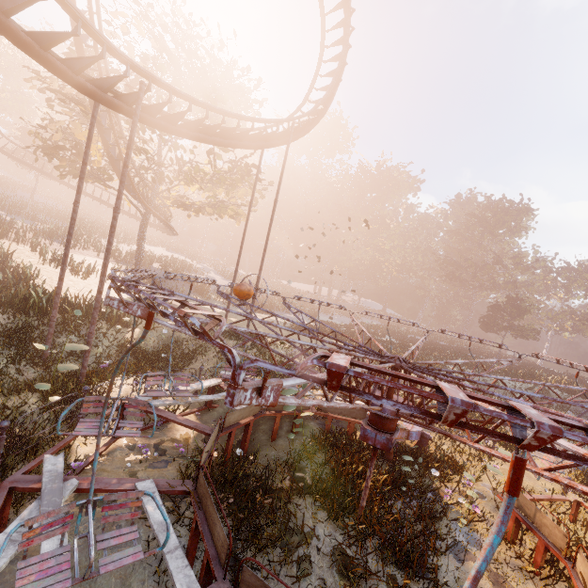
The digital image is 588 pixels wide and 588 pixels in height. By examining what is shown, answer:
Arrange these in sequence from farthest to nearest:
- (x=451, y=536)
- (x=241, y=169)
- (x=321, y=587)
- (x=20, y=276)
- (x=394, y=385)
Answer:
(x=241, y=169) → (x=20, y=276) → (x=451, y=536) → (x=321, y=587) → (x=394, y=385)

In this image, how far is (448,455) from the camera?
9.27 metres

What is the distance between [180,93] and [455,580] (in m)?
14.6

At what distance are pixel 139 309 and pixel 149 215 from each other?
75.8ft

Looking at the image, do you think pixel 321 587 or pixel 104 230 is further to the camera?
pixel 104 230

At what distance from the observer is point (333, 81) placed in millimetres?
16109

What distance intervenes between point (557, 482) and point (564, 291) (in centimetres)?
7062

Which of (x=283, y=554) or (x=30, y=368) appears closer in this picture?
(x=283, y=554)

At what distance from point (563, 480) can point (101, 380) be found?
10865 mm

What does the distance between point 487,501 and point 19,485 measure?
10.0m

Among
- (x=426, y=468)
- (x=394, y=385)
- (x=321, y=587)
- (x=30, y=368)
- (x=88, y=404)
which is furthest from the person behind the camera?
(x=30, y=368)

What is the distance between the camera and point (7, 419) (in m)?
7.27

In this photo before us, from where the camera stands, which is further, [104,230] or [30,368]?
[104,230]

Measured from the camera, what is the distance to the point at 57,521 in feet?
9.39

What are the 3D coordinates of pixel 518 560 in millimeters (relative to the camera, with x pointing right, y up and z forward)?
(4514, -5342, 6036)

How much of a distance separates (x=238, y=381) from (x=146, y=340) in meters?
14.2

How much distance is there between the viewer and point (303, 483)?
6.90 meters

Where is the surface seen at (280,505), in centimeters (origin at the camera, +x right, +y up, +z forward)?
(-27, -430, 611)

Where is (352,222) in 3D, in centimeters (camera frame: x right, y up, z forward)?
(1177, 1453, 6098)

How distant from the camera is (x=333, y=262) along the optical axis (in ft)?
221

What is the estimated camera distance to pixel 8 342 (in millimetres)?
10131

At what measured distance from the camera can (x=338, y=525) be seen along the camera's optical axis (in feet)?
18.1

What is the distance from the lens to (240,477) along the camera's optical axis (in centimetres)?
676
